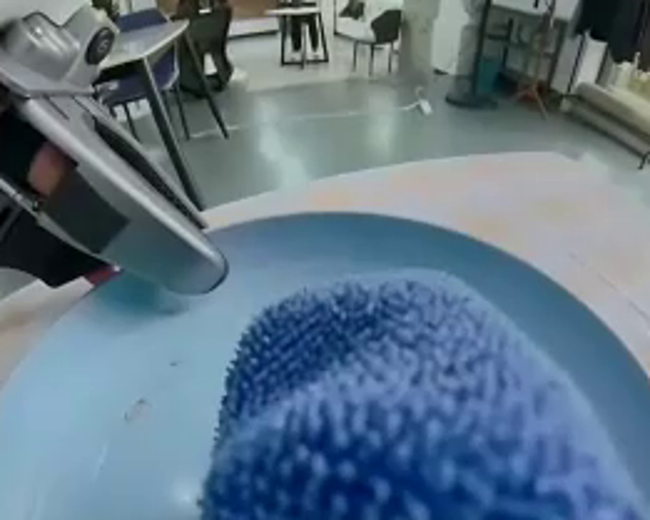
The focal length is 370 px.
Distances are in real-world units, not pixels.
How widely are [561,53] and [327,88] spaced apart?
6.290 ft

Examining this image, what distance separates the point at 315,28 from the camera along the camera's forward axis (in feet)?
15.442

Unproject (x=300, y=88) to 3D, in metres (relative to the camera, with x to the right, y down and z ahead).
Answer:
(-0.229, -1.444, 3.173)

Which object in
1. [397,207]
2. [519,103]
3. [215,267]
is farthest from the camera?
[519,103]

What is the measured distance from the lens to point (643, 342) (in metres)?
0.158

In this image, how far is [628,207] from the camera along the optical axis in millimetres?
260

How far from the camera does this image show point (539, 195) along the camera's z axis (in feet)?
0.889

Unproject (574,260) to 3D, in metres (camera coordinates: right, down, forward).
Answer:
(0.158, -0.006, 0.211)

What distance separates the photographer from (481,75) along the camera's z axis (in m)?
2.971

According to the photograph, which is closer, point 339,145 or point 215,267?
point 215,267

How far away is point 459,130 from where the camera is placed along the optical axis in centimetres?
235.0

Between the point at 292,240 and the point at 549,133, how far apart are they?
9.366ft

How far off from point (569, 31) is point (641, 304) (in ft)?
10.620

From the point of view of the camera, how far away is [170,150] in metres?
1.243

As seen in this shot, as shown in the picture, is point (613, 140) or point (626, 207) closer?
point (626, 207)

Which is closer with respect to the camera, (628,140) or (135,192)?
(135,192)

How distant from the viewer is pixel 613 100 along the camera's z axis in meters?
2.338

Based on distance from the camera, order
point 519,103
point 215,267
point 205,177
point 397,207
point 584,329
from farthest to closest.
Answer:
point 519,103 → point 205,177 → point 397,207 → point 215,267 → point 584,329

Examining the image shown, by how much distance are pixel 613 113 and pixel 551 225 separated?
3109 millimetres

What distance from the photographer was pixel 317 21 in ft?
15.244

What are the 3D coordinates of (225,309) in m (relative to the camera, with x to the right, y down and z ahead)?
(-0.037, 0.018, 0.138)

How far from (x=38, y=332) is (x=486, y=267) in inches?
8.68

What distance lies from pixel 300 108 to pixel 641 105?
2.579 m
